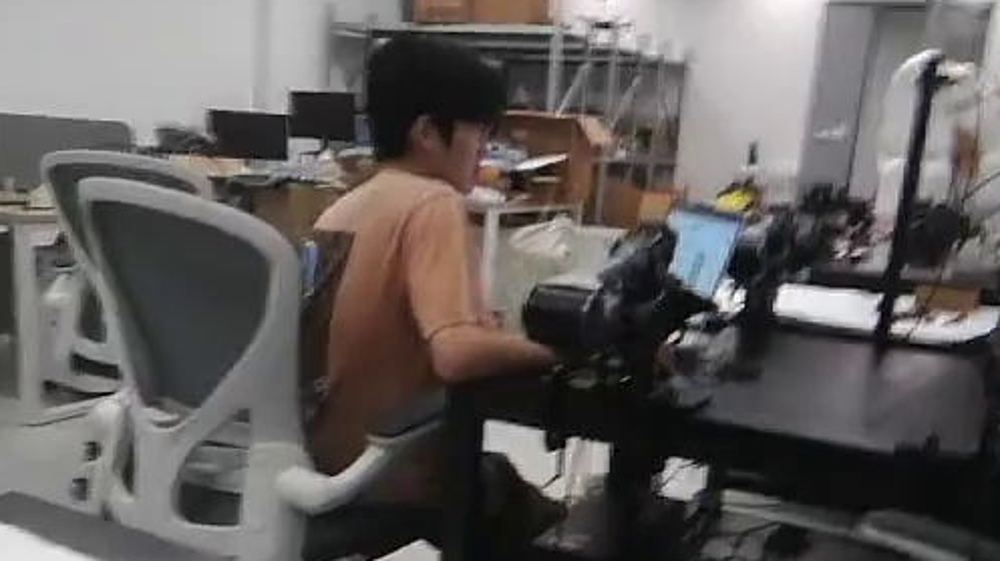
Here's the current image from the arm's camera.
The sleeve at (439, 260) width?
0.11 meters
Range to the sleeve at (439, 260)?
1.56 meters
